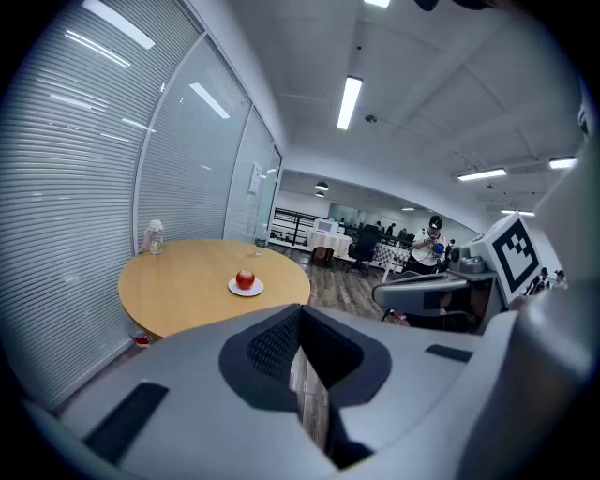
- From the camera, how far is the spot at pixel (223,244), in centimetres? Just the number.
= 103.2
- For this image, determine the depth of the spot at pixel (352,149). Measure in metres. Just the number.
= 3.231
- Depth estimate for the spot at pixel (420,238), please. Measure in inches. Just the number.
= 63.3
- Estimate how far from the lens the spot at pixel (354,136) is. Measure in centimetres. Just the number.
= 314.4
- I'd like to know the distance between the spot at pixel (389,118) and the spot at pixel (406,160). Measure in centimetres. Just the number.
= 186.0
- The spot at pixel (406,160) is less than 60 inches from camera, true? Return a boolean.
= False
